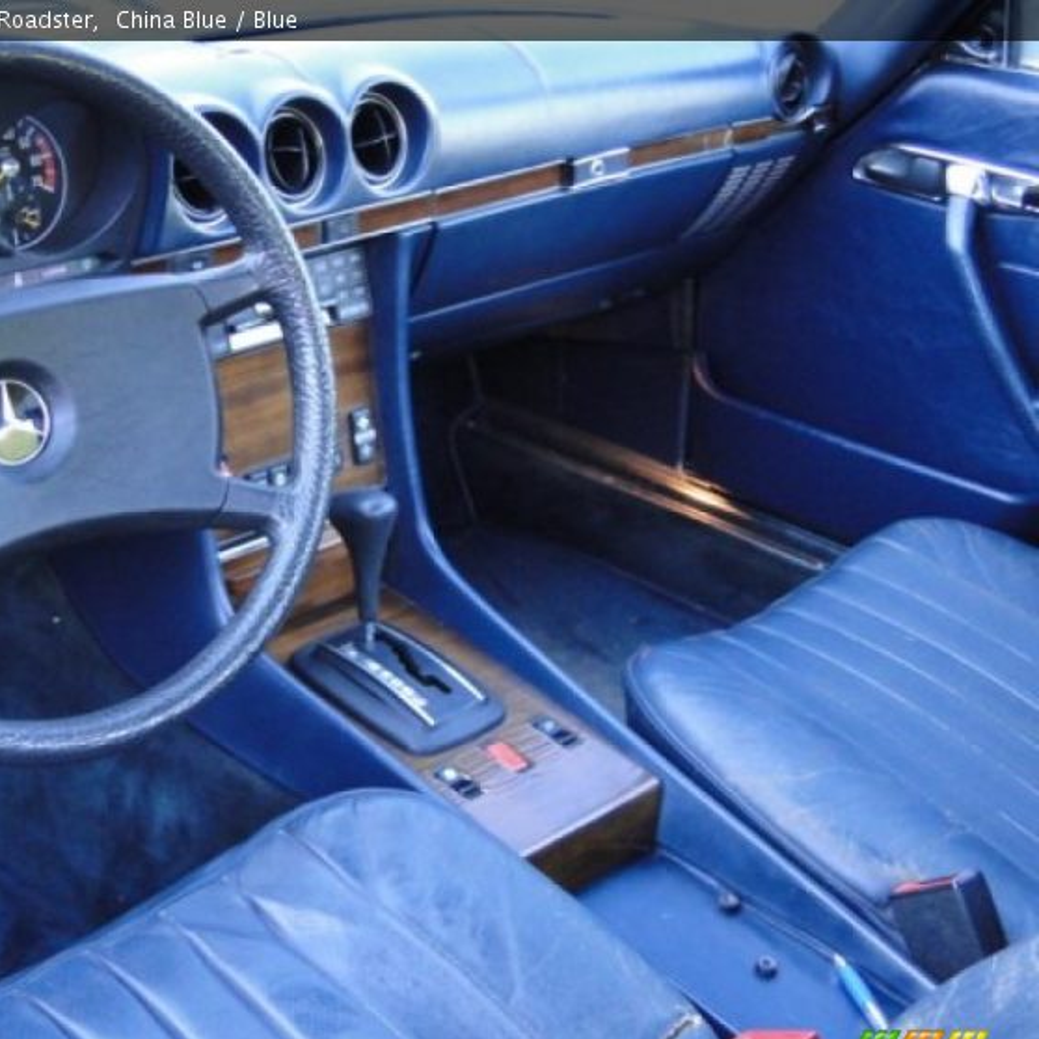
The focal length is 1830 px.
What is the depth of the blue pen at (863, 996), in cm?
175.7
